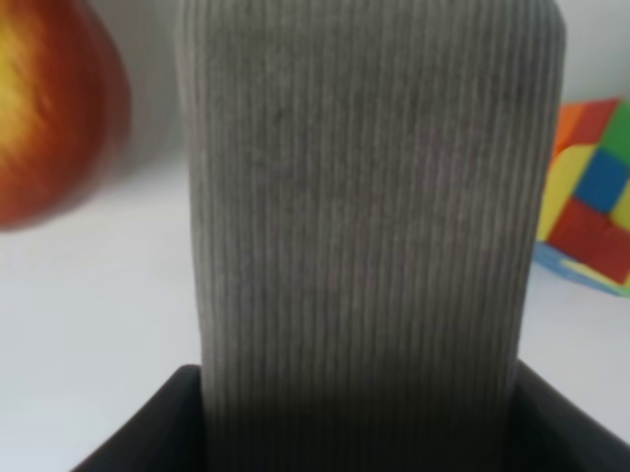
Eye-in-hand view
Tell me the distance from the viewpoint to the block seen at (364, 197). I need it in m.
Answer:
0.091 metres.
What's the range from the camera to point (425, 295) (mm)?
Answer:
95 millimetres.
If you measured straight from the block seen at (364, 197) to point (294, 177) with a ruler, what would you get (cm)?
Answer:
1.1 centimetres.
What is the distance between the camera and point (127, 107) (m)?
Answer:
0.181 metres.
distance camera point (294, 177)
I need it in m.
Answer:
0.089 metres.
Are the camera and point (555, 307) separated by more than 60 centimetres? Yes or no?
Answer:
No.
